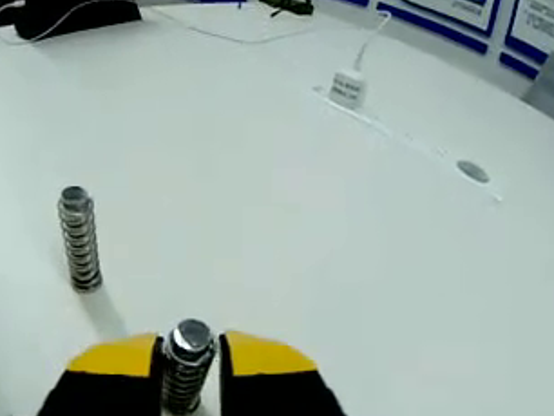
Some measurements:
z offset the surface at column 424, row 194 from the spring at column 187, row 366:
210 millimeters
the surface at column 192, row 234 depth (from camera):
222 millimeters
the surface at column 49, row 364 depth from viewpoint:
134 millimeters
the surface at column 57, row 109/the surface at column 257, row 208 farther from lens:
the surface at column 57, row 109
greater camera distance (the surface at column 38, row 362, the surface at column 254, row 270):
the surface at column 254, row 270
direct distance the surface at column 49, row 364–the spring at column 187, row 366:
77 millimeters
